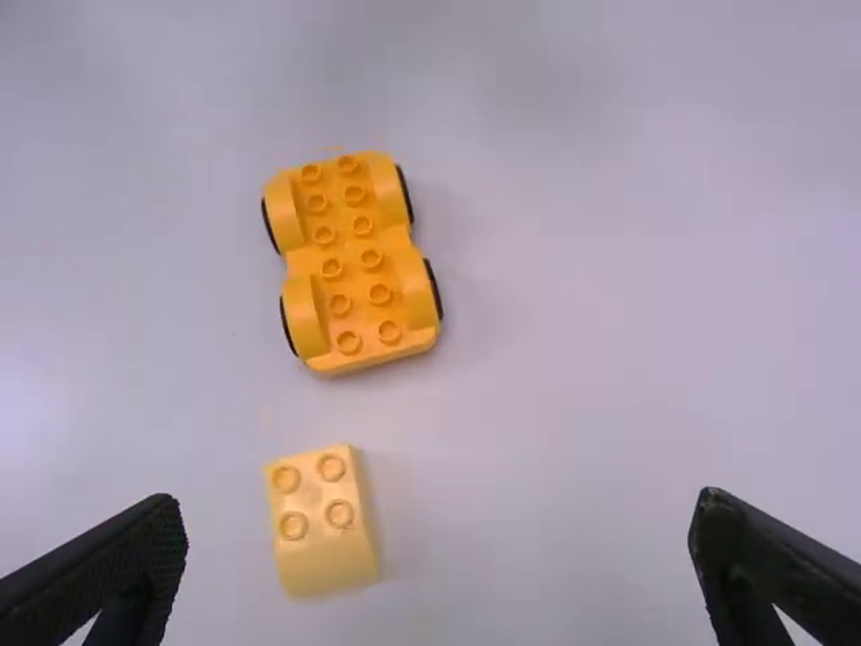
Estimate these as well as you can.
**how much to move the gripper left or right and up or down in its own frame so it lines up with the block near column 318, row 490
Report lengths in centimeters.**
Move the gripper 4.0 centimeters left and 5.7 centimeters down.

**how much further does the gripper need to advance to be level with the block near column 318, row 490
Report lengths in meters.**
Roughly 0.069 meters ahead of the tips.

